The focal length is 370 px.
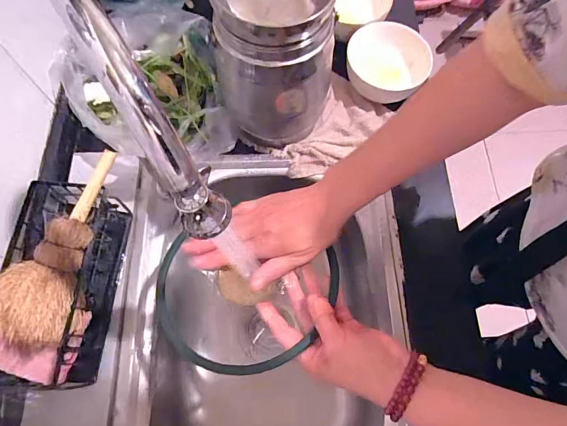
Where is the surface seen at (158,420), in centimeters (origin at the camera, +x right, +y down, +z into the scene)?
(-20.0, 33.4, 59.3)

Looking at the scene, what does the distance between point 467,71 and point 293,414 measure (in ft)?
1.83

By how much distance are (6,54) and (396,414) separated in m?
0.65

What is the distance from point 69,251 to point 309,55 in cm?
36.2

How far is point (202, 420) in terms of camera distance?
604 mm

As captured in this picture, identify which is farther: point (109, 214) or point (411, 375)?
point (109, 214)

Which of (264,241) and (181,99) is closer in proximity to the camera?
(264,241)

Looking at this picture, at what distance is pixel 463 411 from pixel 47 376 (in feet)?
1.44

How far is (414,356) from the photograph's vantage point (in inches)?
13.70

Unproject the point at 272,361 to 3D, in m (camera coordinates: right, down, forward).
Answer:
(-0.011, 0.151, 0.372)

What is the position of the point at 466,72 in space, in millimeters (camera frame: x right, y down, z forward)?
(180, -138, 360)

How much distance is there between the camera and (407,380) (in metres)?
0.32

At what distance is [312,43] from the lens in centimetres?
43.8

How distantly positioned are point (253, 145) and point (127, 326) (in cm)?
33.6

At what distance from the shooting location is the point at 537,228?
497 mm

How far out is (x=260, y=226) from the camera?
40.7 centimetres

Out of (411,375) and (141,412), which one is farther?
(141,412)

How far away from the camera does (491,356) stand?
70.3 centimetres

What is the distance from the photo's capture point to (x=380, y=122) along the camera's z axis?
636mm

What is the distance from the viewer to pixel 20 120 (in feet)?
1.87

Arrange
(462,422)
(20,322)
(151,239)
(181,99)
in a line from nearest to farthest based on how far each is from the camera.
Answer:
1. (462,422)
2. (20,322)
3. (151,239)
4. (181,99)

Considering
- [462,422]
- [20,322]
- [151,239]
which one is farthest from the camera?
[151,239]

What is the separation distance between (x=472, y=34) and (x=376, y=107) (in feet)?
4.54
